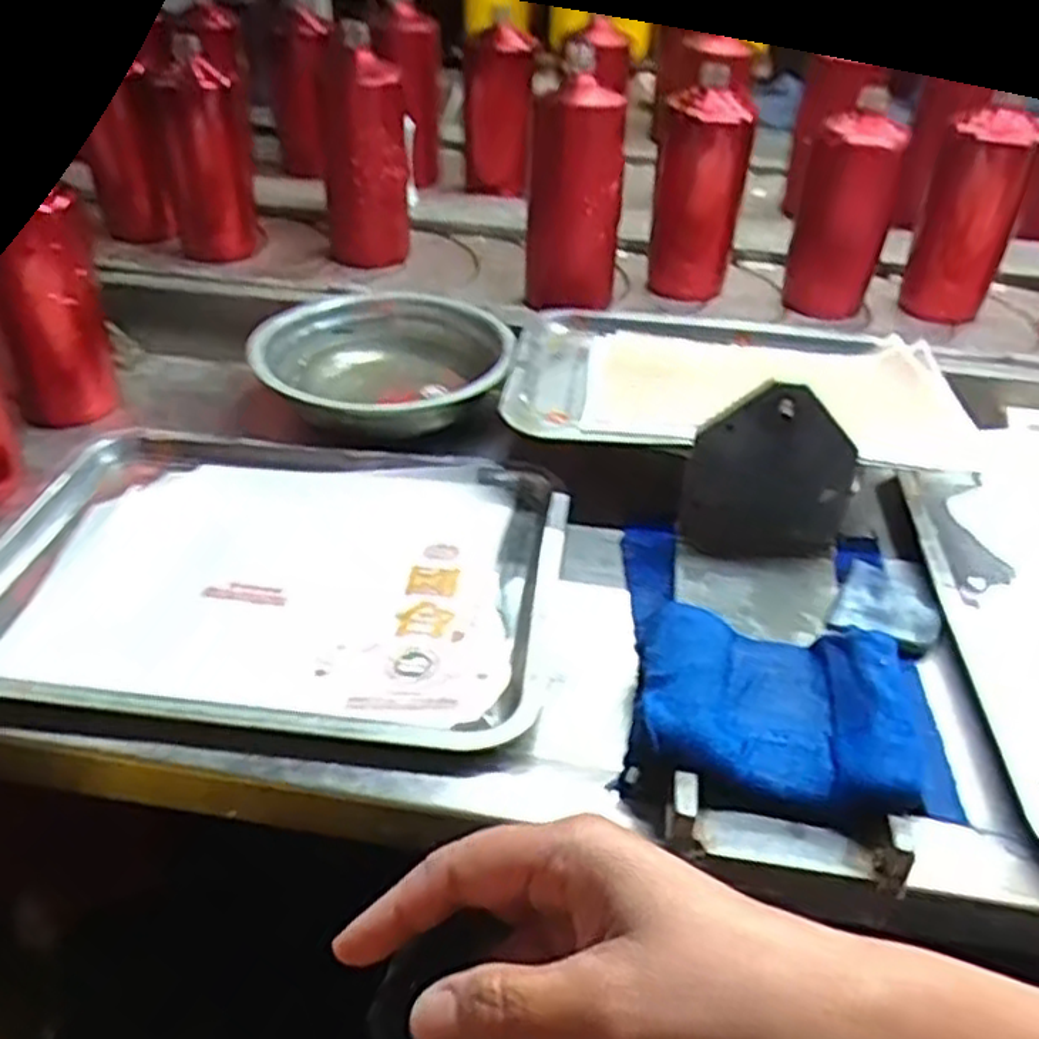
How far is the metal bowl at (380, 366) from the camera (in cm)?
72.2
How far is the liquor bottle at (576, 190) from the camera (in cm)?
80.6
